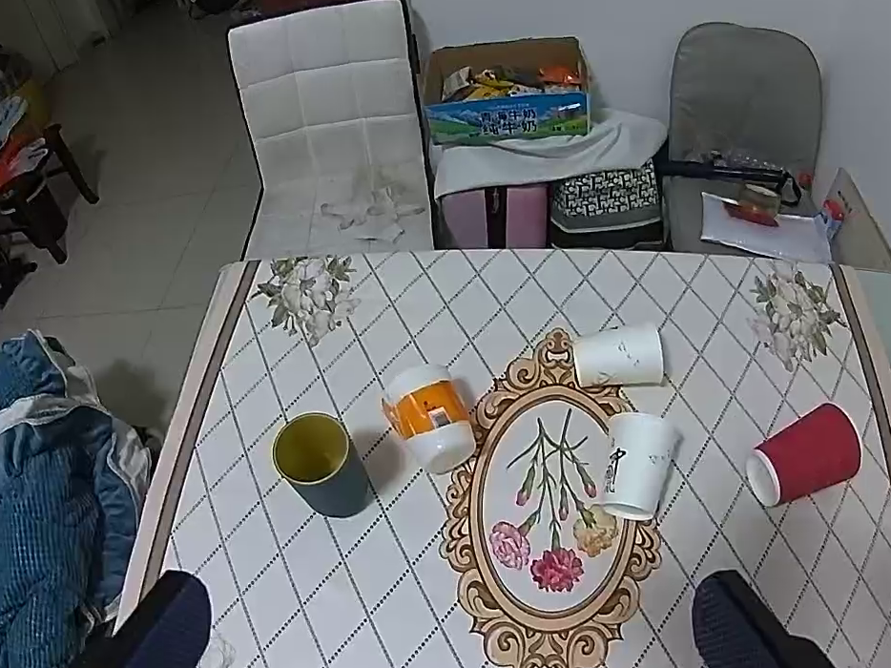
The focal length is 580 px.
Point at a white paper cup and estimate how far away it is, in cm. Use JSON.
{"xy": [645, 441], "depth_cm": 51.4}
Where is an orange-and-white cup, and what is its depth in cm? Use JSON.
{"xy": [423, 403], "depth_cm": 54.6}
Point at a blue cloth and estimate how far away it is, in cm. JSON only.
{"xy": [19, 540], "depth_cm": 79.4}
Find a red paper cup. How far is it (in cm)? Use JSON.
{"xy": [815, 454], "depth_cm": 48.3}
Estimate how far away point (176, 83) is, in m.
2.584
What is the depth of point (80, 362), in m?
1.640
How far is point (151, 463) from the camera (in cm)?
104.7
